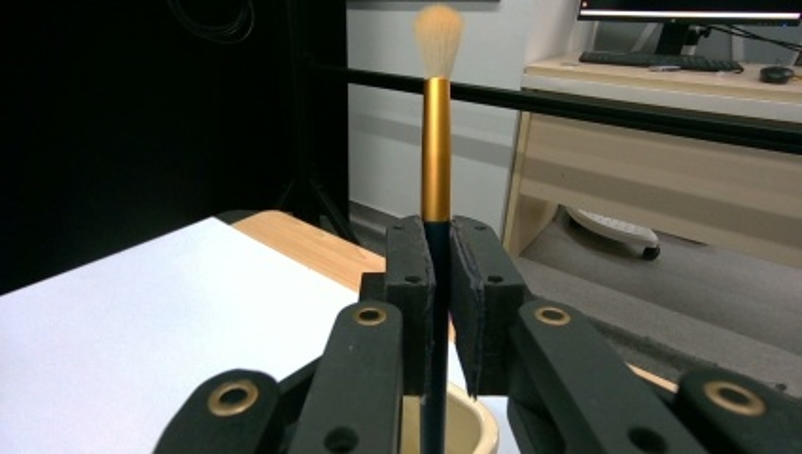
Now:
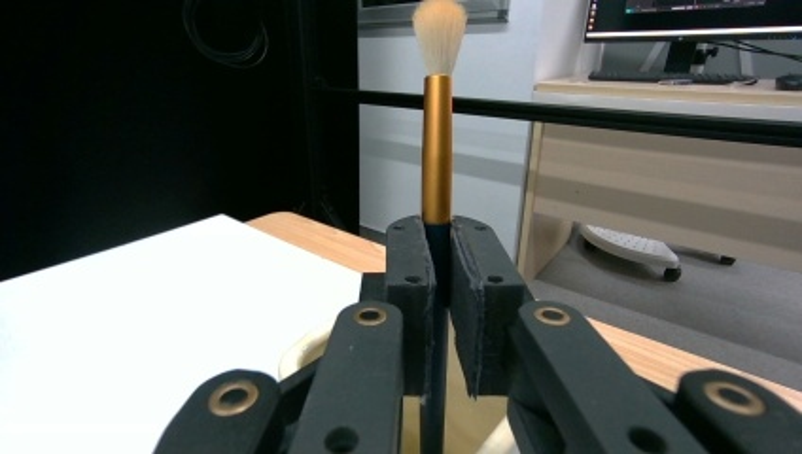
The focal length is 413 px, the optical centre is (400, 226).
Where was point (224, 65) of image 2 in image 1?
[208, 39]
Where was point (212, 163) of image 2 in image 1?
[199, 141]
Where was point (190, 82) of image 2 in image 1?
[173, 58]
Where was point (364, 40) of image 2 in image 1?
[352, 13]
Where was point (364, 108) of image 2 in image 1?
[353, 87]
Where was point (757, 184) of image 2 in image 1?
[734, 175]
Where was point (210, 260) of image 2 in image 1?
[202, 269]
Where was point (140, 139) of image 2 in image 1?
[125, 118]
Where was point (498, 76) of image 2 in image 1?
[489, 57]
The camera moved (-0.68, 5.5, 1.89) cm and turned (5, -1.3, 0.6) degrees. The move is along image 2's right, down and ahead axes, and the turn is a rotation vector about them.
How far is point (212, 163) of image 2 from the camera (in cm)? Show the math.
In image 1: (199, 141)
Lens distortion: small
With the camera's turn undone = (199, 141) rotated by (-5, 1.3, -0.6) degrees = (212, 181)
Parallax in y = 181 − 163 = 18 px
Pixels from centre = 181 − 226 = -45 px
Depth = (focal length × move down − pixels from centre × move ahead) / parallax = (413 × 5.5 − (-45) × 1.89) / 18 = (2271.5 − (-85.05)) / 18 = 2356.55 / 18 = 130.9 cm
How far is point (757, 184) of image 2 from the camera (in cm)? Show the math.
In image 1: (734, 175)
Lens distortion: small
With the camera's turn undone = (734, 175) rotated by (-5, 1.3, -0.6) degrees = (747, 207)
Parallax in y = 207 − 184 = 23 px
Pixels from centre = 207 − 226 = -19 px
Depth = (focal length × move down − pixels from centre × move ahead) / parallax = (413 × 5.5 − (-19) × 1.89) / 23 = (2271.5 − (-35.91)) / 23 = 2307.41 / 23 = 100.3 cm
